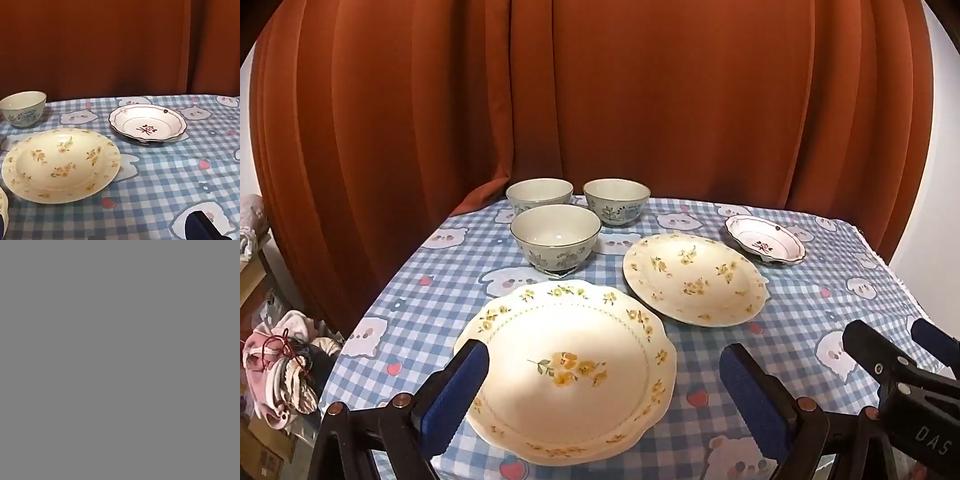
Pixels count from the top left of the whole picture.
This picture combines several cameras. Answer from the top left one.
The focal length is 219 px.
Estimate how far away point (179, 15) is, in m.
0.505
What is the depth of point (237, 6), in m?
0.470
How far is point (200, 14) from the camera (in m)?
0.524
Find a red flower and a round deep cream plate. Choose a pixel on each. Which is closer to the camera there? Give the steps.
Red flower: pixel (147, 123), depth ≈ 52.7 cm
Round deep cream plate: pixel (60, 164), depth ≈ 40.7 cm
Comparison: 40.7 < 52.7
Closer to the camera: round deep cream plate
